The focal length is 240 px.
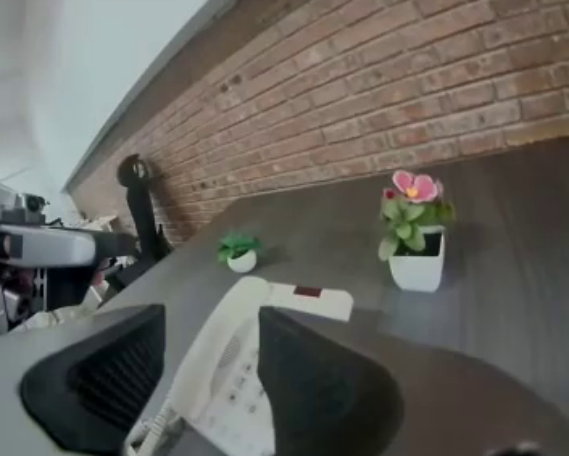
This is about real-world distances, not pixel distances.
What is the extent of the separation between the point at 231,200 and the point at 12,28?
2874mm

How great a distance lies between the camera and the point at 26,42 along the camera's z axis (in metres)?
1.06

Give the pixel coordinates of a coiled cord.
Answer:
(141, 434)

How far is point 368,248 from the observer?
1.541 ft

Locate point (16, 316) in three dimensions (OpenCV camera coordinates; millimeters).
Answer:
(-224, 93, 129)

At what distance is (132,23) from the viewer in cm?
60.2

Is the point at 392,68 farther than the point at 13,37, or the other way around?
the point at 13,37

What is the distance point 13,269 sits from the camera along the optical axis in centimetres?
13.9

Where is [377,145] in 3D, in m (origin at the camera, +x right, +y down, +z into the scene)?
(0.277, -0.226, 0.693)

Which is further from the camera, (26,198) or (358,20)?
(358,20)

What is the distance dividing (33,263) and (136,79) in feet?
3.38

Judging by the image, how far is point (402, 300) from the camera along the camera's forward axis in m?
0.34

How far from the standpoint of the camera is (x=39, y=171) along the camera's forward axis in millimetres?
2541

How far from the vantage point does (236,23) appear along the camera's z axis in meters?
0.62

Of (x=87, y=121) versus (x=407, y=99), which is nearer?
(x=407, y=99)

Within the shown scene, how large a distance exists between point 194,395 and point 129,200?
109.7 centimetres

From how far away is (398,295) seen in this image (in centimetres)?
35.5

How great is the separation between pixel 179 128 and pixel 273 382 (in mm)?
1166
